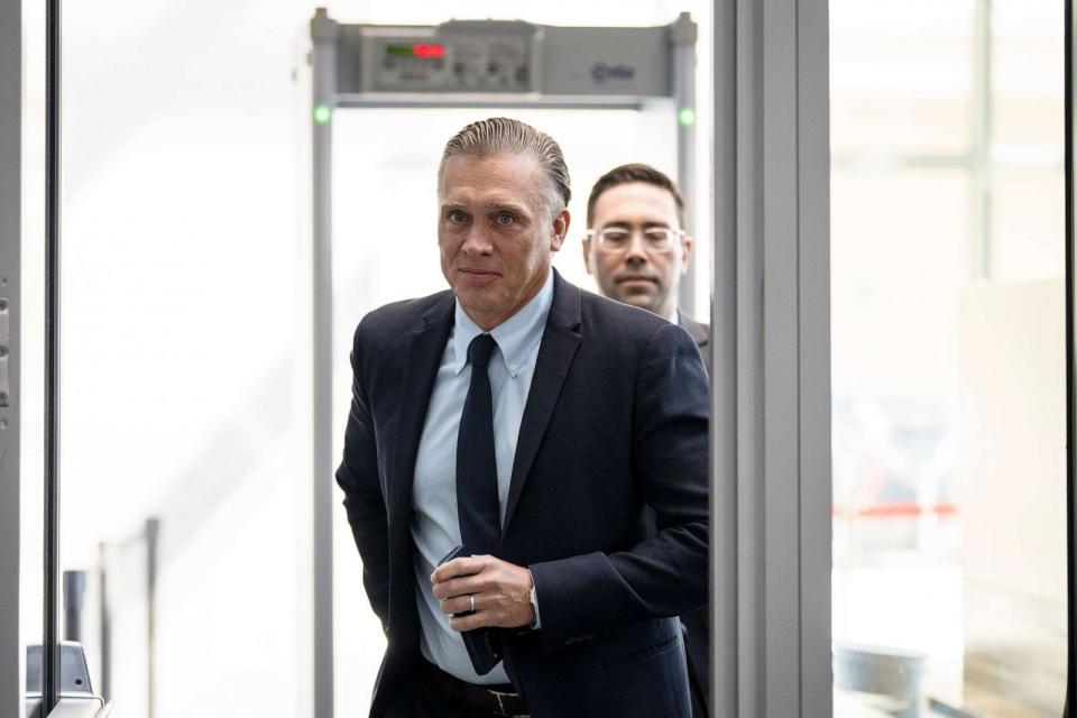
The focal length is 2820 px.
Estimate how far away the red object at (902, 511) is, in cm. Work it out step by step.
Edges: (833, 512), (956, 508)
Real size ~ 16.0 cm
Apparent size = sqrt((956 - 833)**2 + (512 - 508)**2) = 123 px
Distance from the camera = focal length * real size / apparent size = 2820 * 16.0 / 123 = 366.8 cm
